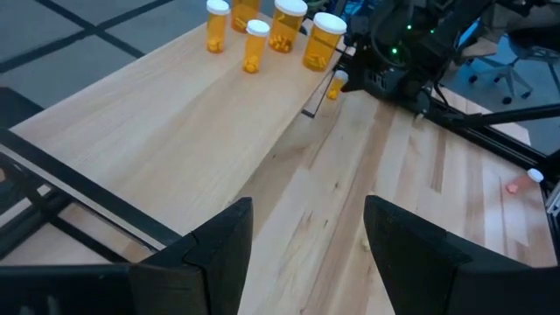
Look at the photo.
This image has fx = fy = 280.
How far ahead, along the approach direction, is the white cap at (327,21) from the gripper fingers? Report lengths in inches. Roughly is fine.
13 in.
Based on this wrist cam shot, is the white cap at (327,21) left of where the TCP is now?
No.
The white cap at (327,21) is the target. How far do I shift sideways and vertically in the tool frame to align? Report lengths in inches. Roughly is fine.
Right: 2 in, up: 4 in.
